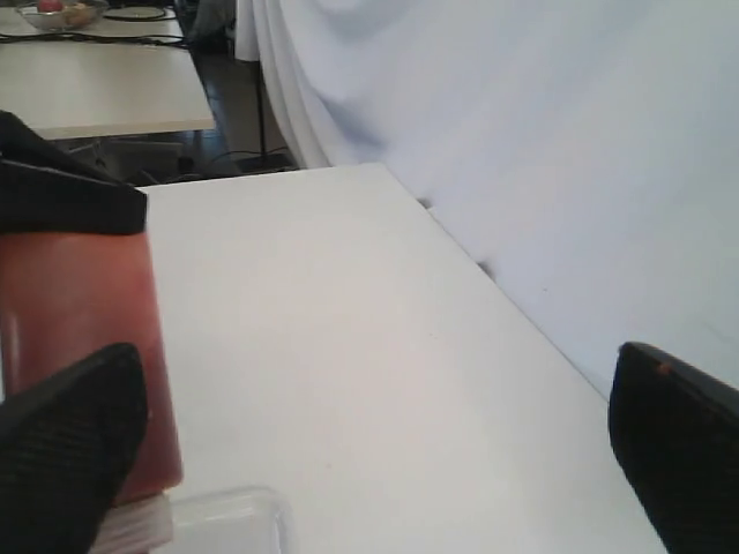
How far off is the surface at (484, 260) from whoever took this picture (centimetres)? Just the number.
73.6
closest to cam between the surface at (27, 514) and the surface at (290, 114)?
surface at (27, 514)
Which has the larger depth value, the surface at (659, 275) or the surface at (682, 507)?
surface at (659, 275)
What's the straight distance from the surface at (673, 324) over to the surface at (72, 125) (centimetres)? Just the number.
115.9
